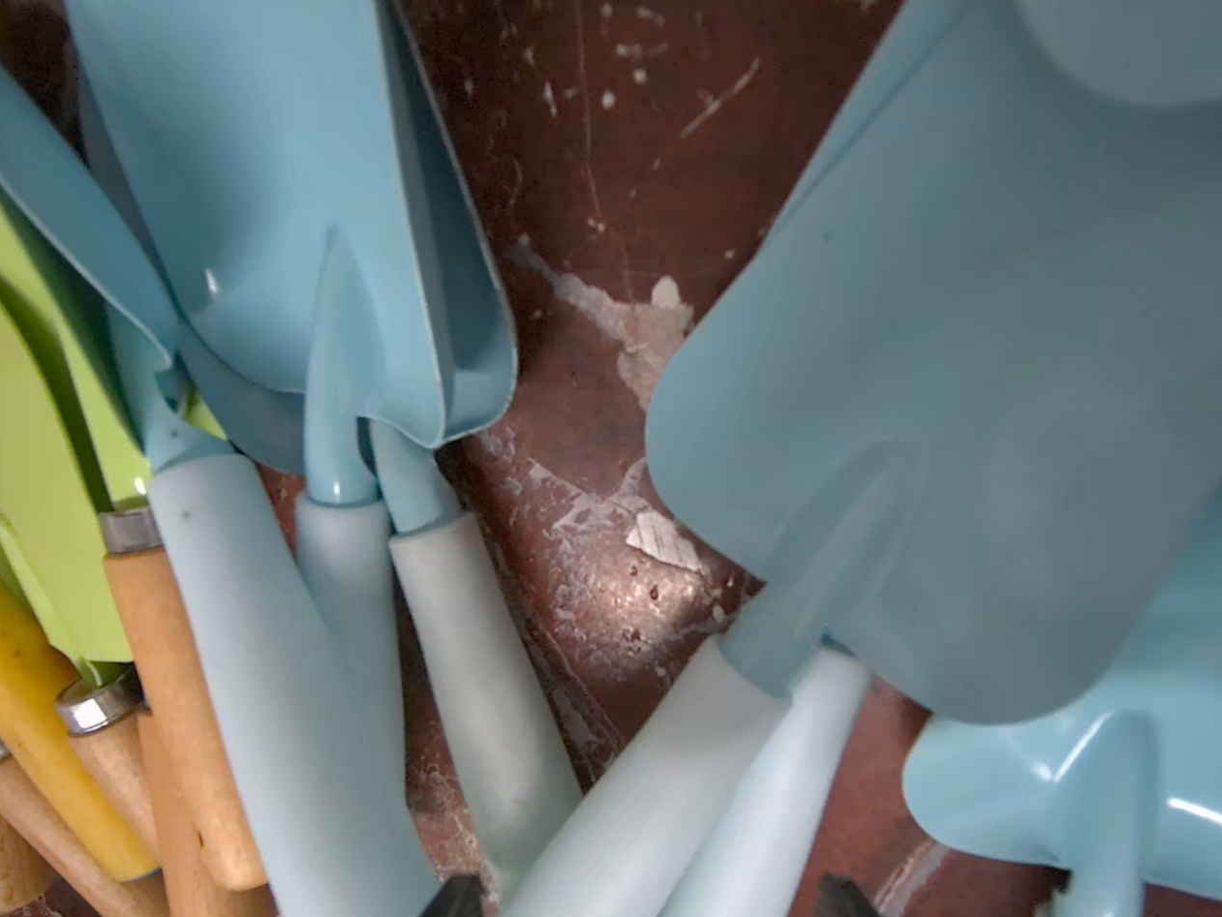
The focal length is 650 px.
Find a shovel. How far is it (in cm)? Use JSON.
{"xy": [939, 432], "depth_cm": 9.2}
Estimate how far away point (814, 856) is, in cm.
14.9
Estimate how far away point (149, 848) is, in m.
0.186
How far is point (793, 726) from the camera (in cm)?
11.7
